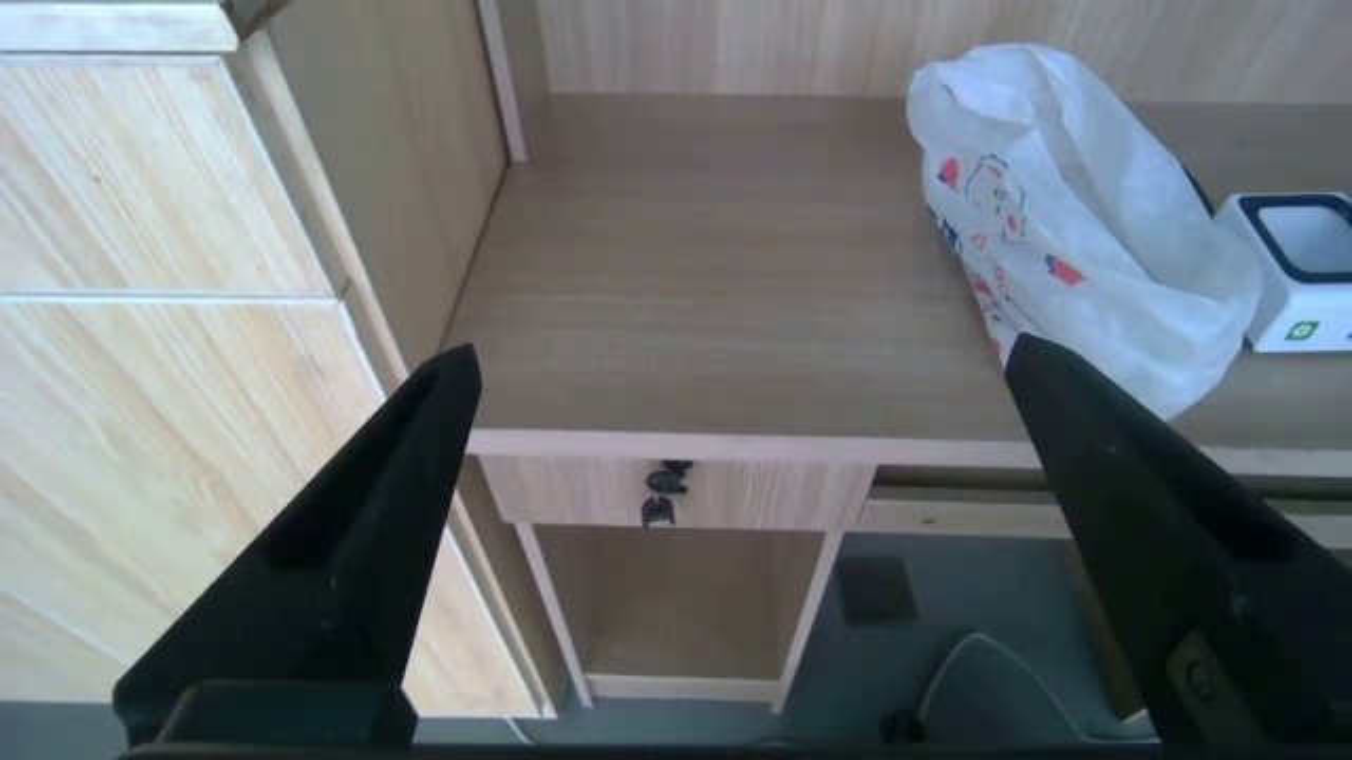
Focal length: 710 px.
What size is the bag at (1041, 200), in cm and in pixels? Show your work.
Actual size ≈ 30.1 cm
Edges: (932, 63), (1199, 399)
Apparent size = √((1199 − 932)² + (399 − 63)²) = 429 px
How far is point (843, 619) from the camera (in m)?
1.049
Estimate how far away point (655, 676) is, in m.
0.877
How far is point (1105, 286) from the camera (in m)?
0.401
